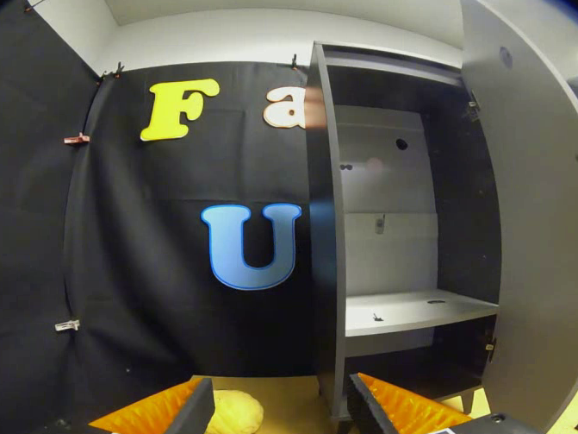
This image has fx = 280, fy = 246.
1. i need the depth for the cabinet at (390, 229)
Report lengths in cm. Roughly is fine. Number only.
72
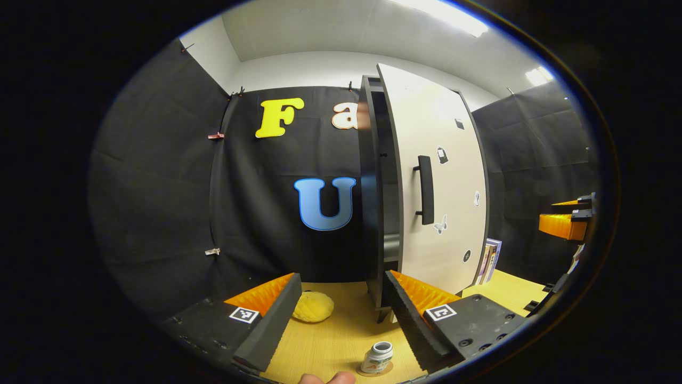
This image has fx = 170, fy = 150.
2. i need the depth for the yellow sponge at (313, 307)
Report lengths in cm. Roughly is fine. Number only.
47
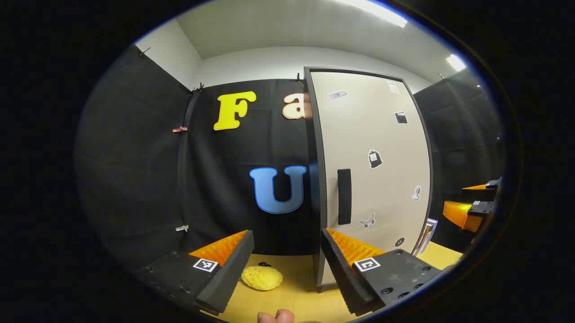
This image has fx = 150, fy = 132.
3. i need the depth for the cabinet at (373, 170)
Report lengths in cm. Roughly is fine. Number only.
29
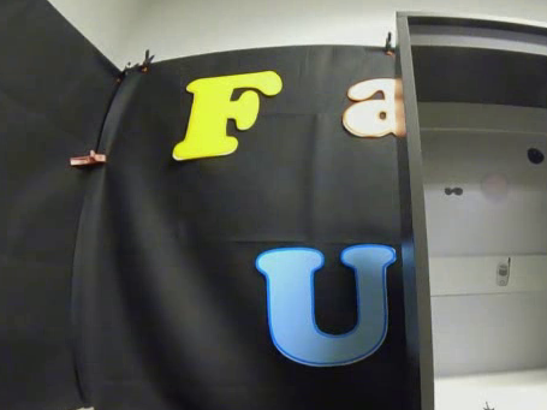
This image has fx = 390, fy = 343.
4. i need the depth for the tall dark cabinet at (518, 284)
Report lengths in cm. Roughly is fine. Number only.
58
